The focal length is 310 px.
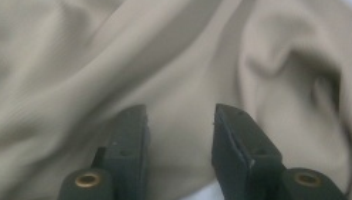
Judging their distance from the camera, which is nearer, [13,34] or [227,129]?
[227,129]

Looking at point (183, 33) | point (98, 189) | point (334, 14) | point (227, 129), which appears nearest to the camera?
point (98, 189)

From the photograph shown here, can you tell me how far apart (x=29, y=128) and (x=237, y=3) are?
0.351ft

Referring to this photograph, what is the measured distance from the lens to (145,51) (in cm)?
11.6

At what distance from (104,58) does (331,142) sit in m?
0.090

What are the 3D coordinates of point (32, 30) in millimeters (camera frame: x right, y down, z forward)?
(-55, -27, 115)

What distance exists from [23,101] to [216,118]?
62 millimetres

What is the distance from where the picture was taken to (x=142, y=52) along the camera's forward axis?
4.51 inches

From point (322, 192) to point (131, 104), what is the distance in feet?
0.222

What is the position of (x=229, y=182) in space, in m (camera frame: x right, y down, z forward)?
(0.014, 0.022, 0.083)

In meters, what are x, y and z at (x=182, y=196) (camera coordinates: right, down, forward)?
(0.002, 0.032, 0.100)

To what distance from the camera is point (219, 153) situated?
0.299ft

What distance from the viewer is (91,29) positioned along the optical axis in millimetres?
125

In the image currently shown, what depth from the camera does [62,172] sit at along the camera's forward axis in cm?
9.9

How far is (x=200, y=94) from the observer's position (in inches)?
4.58

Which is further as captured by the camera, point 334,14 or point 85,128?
point 334,14

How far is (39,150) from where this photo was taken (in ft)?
0.307

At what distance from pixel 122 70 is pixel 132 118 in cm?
2.4

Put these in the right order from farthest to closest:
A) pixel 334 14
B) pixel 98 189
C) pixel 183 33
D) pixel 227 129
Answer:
pixel 334 14 > pixel 183 33 > pixel 227 129 > pixel 98 189

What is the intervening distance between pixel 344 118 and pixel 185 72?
0.210 ft

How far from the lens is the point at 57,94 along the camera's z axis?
0.098m

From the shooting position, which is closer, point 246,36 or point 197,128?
point 197,128

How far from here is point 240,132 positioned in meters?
0.084
